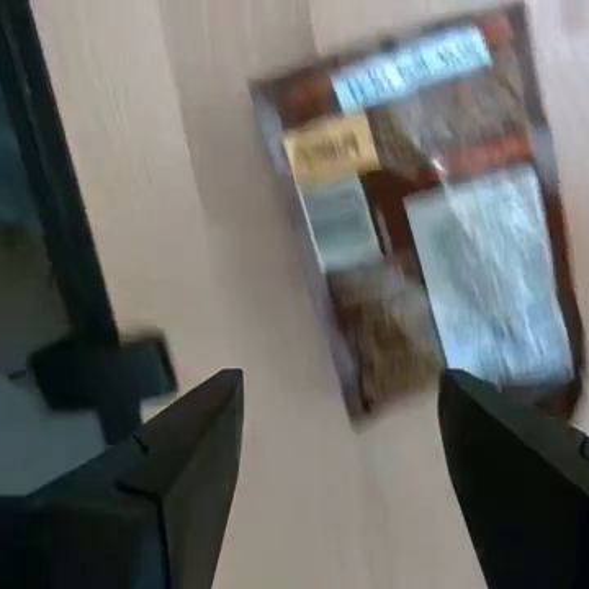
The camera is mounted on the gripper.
Prompt: Calculate the tool-frame translation, excluding approach, that aligns the gripper with the dark brown spice packet located at 436,246. Use a full sentence.
Response: Pointing the fingers straight at the dark brown spice packet located at 436,246 calls for a shift of 2.9 centimeters to the right and 1.7 centimeters up.

Prompt: How far in the gripper's pointing direction does the dark brown spice packet located at 436,246 lie beyond the fingertips? Use a full sentence.
Response: The along-axis distance from the fingertips to the dark brown spice packet located at 436,246 works out to 4.8 centimeters.

